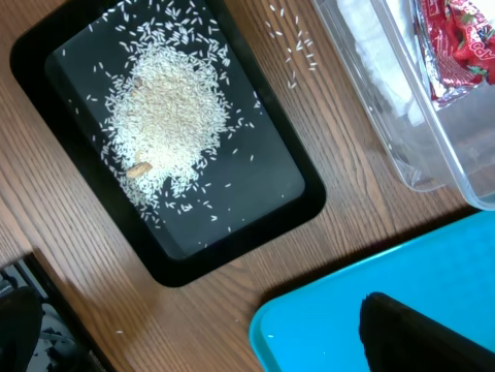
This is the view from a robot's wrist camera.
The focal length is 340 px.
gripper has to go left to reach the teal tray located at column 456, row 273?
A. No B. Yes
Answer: A. No
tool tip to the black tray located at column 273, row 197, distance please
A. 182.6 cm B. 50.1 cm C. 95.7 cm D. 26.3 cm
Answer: D. 26.3 cm
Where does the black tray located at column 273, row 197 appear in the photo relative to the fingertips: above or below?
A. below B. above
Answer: B. above
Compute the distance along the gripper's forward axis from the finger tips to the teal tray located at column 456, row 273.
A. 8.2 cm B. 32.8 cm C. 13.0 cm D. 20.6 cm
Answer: D. 20.6 cm
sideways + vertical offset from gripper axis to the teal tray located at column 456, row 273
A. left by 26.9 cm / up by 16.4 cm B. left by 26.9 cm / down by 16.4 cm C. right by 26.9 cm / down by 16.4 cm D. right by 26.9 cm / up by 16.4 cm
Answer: C. right by 26.9 cm / down by 16.4 cm
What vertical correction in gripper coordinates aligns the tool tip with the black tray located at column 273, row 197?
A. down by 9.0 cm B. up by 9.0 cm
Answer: A. down by 9.0 cm
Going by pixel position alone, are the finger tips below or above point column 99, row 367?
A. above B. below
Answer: A. above
